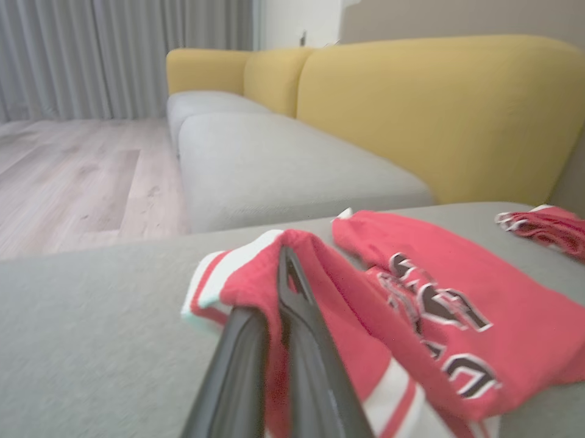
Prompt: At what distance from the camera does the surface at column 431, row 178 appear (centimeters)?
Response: About 81.6 centimeters from the camera.

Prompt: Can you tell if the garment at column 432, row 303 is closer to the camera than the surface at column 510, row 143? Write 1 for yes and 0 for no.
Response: 1

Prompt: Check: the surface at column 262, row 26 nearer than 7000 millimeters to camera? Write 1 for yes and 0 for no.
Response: 1

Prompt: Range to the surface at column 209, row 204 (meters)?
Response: Approximately 0.625 meters.

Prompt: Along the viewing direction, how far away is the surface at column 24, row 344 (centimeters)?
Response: 21.3 centimeters.

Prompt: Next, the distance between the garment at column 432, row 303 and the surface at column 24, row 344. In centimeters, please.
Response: My estimate is 32.7 centimeters.

